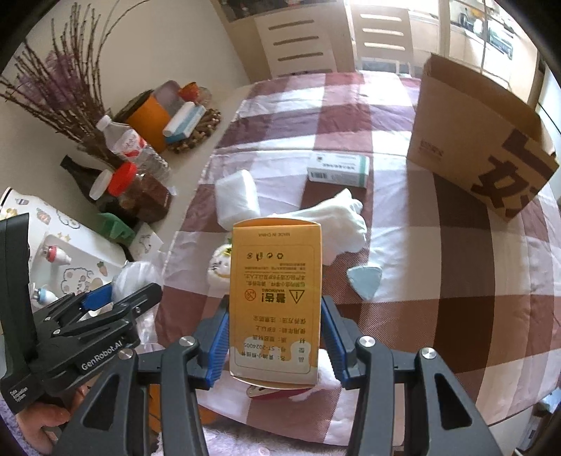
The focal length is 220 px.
Q1. Let's figure out how wide the cardboard box at column 275, row 273 is. (in cm) Leave out the unit.
A1. 4.3

Q2. How far is the cardboard box at column 275, row 273 from me, looking through this camera? (in cm) Leave out the unit.
A2. 9.8

